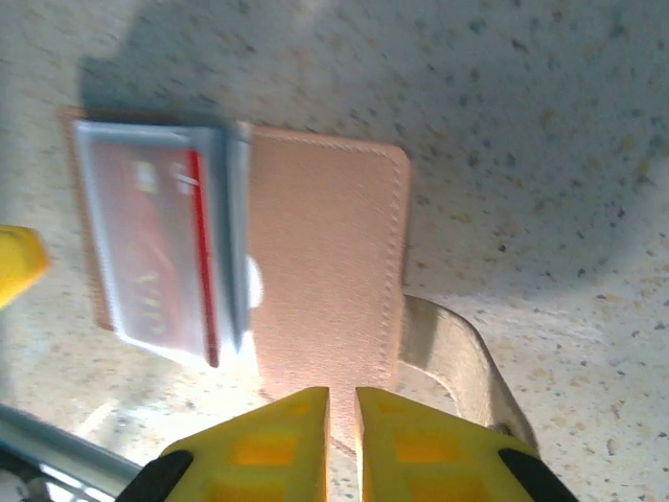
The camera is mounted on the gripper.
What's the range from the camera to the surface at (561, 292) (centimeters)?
It's roughly 11.9 centimeters from the lens.

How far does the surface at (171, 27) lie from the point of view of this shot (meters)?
0.140 meters.

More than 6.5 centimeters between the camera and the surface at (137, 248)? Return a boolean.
true

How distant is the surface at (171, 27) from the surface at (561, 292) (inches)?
Roughly 6.0 inches in a straight line.

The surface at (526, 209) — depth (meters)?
Looks like 0.116 meters.

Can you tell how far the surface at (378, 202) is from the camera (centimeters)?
Somewhere near 13.1 centimeters.

